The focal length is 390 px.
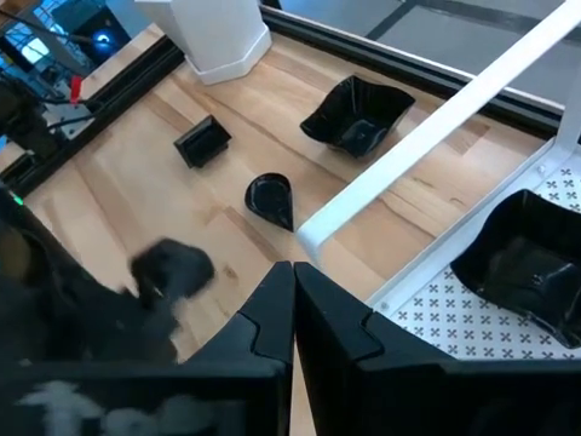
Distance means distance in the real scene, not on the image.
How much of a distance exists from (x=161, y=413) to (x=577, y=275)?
0.324 meters

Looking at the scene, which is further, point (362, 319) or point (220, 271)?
point (220, 271)

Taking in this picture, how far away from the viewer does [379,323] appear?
2.80 inches

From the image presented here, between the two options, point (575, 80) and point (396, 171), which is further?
point (575, 80)

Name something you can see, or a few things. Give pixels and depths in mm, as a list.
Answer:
- teardrop [270, 199]: 402 mm
- dark plate [546, 267]: 292 mm

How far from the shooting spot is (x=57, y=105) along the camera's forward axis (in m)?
0.586

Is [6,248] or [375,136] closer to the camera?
[6,248]

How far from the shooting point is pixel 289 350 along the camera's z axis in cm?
6.3

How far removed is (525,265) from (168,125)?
1.492 feet

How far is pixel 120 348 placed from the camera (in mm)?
191

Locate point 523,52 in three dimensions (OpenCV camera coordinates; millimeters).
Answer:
(119, -84, 208)

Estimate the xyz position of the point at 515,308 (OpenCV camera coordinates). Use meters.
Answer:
(0.154, 0.062, 0.282)

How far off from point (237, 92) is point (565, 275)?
41.6 centimetres

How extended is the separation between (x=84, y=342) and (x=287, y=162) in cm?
28.9

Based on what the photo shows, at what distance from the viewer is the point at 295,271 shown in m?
0.098

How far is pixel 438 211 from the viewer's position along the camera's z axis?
348 millimetres

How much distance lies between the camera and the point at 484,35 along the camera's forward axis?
1604 mm

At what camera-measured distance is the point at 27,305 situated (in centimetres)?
14.7
